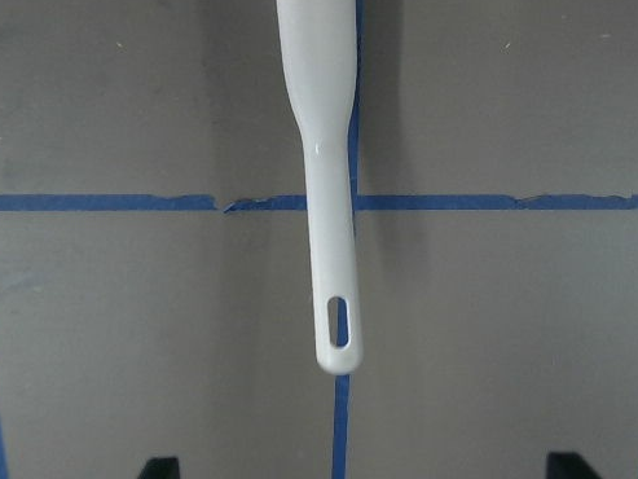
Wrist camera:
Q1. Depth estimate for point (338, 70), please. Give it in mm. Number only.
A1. 304

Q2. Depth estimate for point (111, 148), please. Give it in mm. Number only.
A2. 358

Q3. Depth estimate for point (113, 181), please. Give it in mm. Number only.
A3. 364

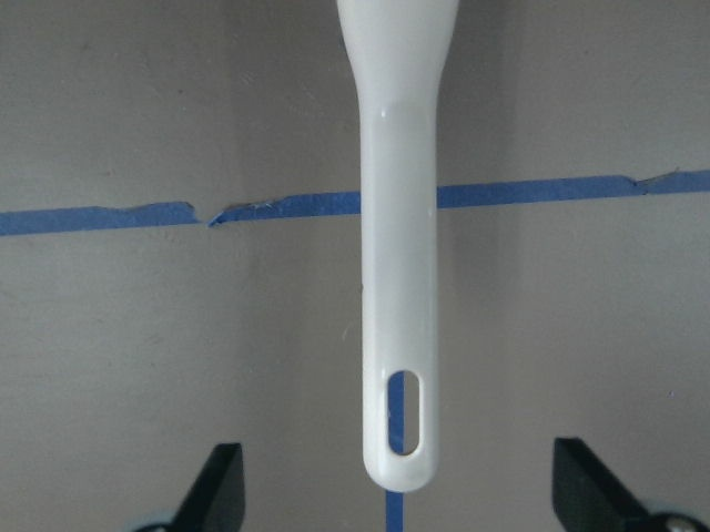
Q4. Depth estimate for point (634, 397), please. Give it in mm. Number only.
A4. 271

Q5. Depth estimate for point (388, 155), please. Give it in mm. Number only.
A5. 154

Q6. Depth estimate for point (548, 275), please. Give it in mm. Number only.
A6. 240

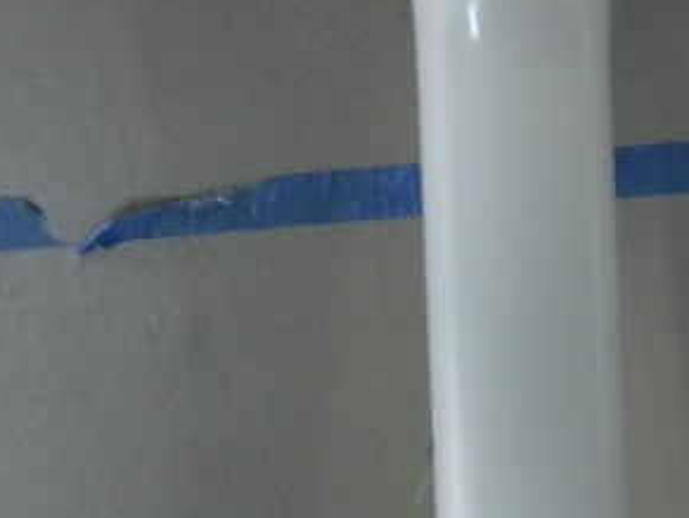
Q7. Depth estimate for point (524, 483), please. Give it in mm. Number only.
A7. 130

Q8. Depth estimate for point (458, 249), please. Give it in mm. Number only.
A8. 129

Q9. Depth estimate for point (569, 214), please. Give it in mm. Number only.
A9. 128

